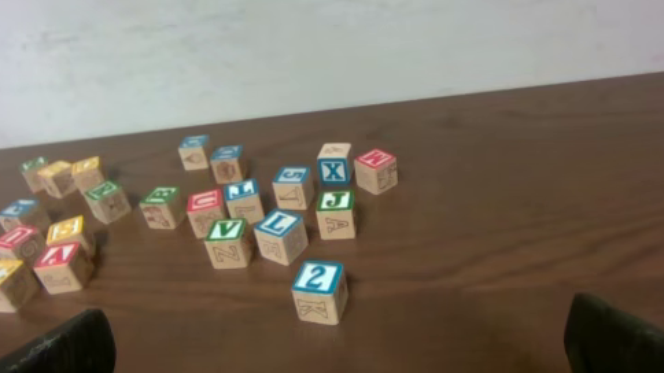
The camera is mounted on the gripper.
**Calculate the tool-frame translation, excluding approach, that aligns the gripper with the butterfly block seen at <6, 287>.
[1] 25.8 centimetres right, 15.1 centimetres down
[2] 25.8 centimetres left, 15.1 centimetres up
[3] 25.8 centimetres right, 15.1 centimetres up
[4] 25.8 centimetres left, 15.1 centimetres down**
[4] 25.8 centimetres left, 15.1 centimetres down

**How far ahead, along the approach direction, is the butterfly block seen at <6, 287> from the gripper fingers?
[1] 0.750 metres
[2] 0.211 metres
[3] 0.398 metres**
[2] 0.211 metres

